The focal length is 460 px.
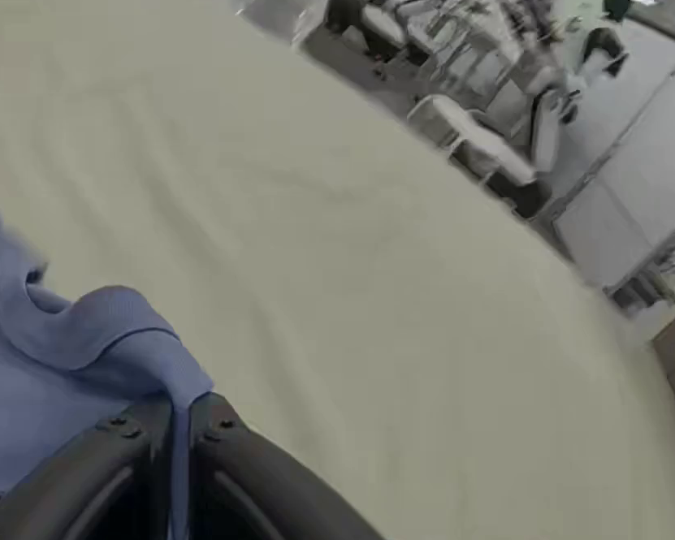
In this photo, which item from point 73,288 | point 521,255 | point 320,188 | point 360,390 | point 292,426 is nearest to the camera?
point 73,288

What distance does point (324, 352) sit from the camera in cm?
35.9

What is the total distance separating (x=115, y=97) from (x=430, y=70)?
4.914m

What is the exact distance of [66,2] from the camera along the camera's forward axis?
447 mm

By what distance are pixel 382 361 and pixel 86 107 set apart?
345 mm

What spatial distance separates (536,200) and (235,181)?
2.578 m

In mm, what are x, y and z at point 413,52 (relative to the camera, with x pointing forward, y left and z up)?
(4572, -913, 2231)

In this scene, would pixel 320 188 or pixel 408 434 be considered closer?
pixel 408 434

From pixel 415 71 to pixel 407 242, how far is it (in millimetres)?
4515

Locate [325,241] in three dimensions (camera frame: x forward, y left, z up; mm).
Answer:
(455, 12, 28)

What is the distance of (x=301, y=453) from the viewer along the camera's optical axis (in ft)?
0.946

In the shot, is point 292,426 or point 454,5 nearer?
point 292,426

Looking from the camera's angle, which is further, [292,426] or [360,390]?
[360,390]

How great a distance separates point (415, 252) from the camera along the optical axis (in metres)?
0.573

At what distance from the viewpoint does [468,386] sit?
0.466 meters

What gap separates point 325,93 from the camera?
2.536 feet

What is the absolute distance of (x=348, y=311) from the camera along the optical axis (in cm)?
41.1

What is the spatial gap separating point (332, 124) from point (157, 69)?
294mm

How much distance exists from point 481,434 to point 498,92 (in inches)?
194.20

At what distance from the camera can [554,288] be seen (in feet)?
2.987

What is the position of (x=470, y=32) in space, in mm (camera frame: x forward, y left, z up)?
(3672, -1290, 1971)

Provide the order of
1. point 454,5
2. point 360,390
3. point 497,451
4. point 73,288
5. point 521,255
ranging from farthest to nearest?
point 454,5 → point 521,255 → point 497,451 → point 360,390 → point 73,288

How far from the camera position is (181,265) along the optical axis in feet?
1.033
